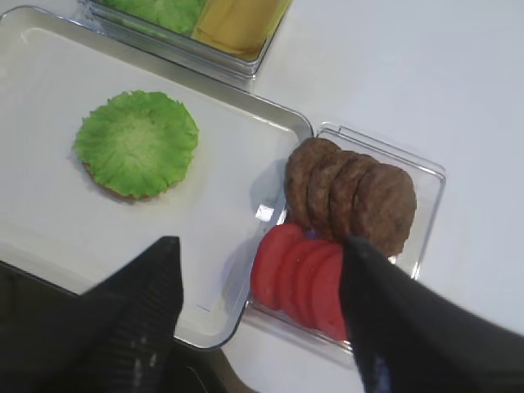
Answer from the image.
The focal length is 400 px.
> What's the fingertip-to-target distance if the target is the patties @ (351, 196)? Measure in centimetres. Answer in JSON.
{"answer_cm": 25.5}
